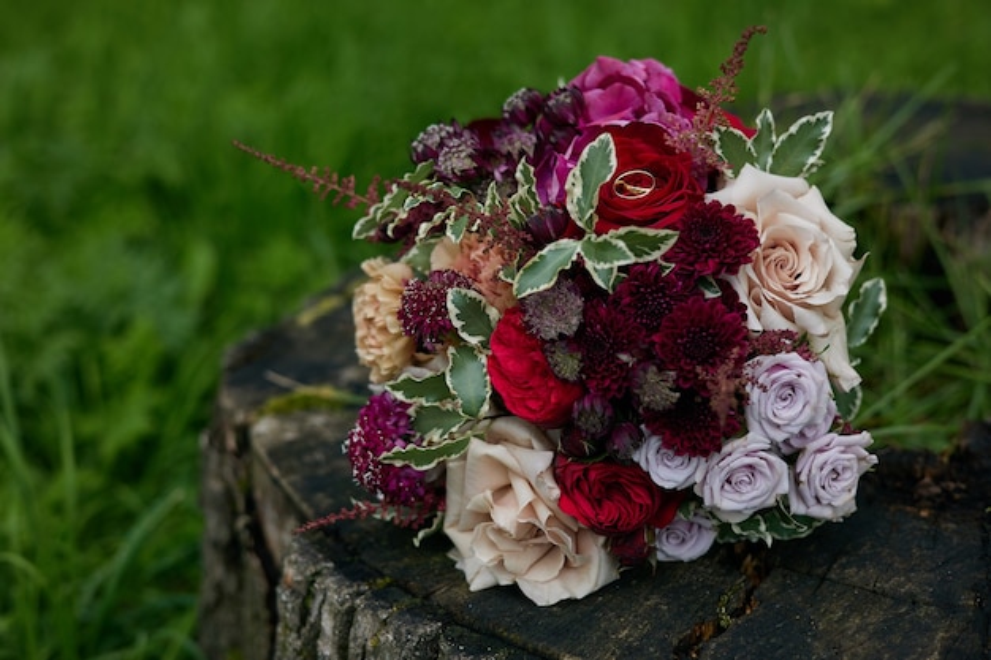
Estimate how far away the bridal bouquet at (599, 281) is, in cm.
99.4
